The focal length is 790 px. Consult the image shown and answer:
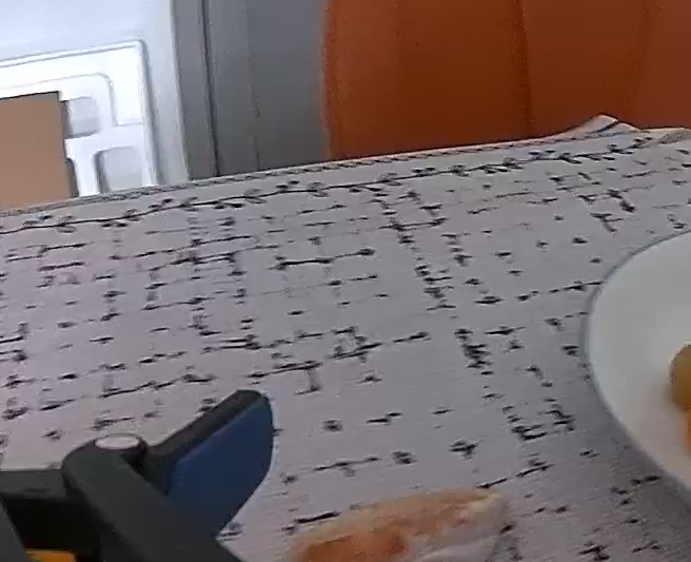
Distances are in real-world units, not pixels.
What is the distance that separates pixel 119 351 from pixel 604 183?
28.9 cm

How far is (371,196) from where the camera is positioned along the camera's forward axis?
45.2 cm

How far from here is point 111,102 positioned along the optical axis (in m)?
1.570

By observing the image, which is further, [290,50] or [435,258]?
[290,50]

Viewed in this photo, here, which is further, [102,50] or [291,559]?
[102,50]

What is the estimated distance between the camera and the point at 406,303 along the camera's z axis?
1.167ft

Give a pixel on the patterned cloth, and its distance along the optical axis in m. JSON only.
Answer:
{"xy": [95, 302], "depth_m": 0.368}

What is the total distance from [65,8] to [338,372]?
1.428 metres

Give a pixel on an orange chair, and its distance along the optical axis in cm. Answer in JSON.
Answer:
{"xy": [527, 22], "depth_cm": 75.1}

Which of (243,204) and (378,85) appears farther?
(378,85)

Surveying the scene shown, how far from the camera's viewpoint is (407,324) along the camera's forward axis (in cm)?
33.6

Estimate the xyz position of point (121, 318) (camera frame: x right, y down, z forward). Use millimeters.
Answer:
(-105, 18, 355)

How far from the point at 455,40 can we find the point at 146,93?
1032mm

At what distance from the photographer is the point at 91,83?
1.543 meters

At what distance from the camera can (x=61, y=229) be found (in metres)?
0.440

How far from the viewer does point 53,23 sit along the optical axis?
1.489 meters

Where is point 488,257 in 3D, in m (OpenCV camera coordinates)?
(0.070, -0.011, 0.383)

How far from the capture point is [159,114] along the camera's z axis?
162.4 cm

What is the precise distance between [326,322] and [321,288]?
0.027 m
